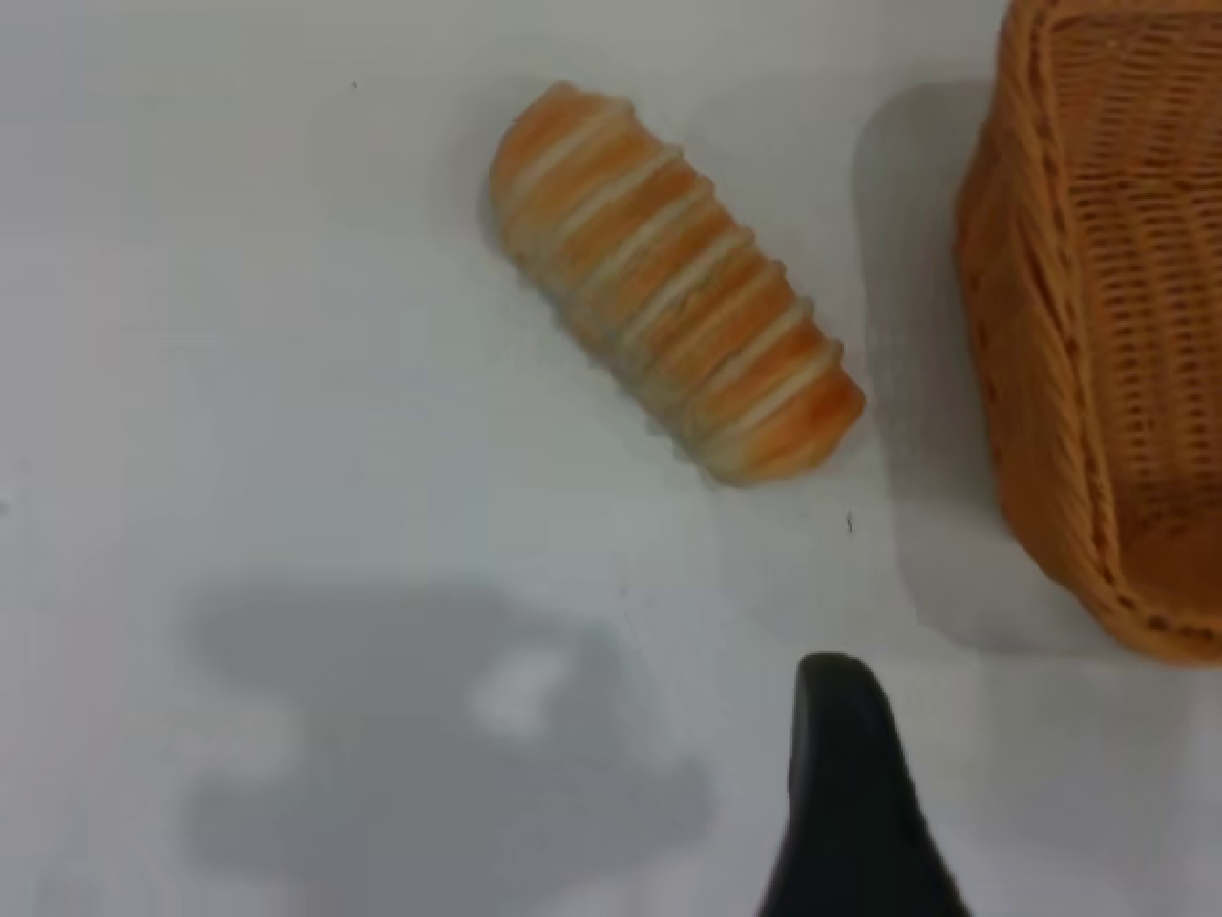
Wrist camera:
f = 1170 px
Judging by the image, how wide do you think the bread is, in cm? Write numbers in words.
Six centimetres
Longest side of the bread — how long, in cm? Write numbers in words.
Fourteen centimetres
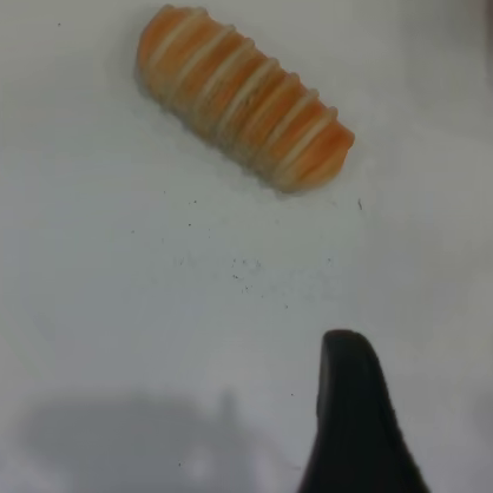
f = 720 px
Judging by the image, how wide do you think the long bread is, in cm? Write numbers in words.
Six centimetres
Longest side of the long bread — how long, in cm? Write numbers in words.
Fourteen centimetres
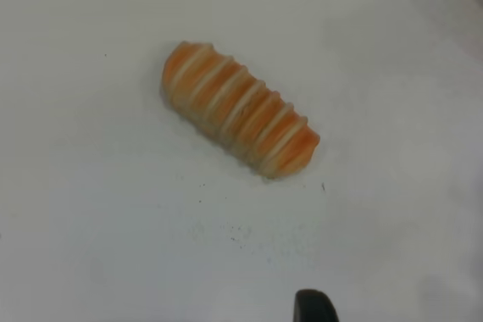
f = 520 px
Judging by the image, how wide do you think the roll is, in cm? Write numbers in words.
Six centimetres
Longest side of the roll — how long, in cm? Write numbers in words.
Fourteen centimetres
